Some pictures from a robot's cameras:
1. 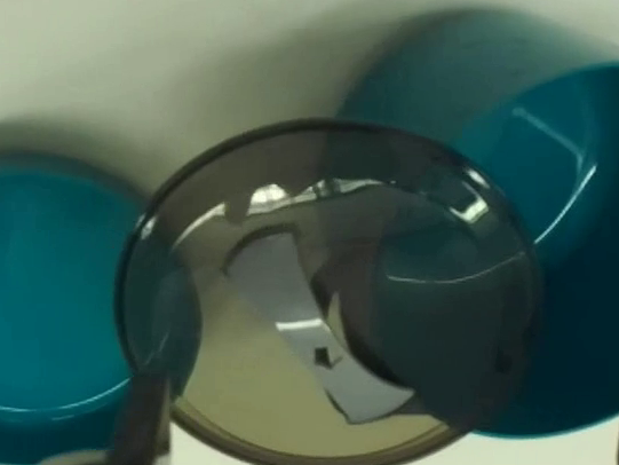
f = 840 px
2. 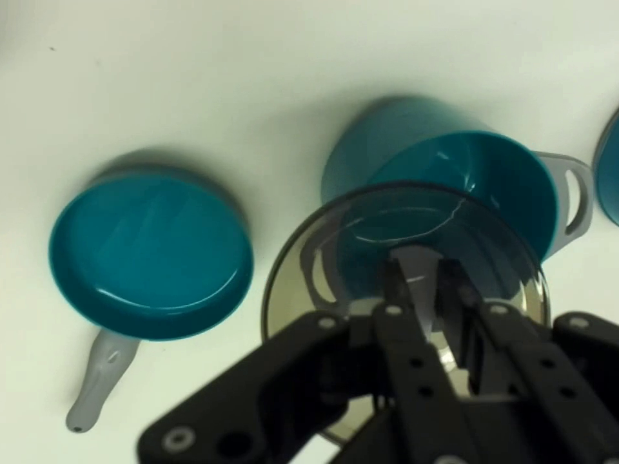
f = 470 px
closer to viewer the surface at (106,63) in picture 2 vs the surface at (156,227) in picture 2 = surface at (106,63) in picture 2
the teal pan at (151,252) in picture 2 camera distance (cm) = 29.9
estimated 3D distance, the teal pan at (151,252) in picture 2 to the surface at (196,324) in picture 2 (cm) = 5.4
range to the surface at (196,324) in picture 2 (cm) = 30.9
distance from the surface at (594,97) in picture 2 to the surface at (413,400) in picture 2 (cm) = 28.2
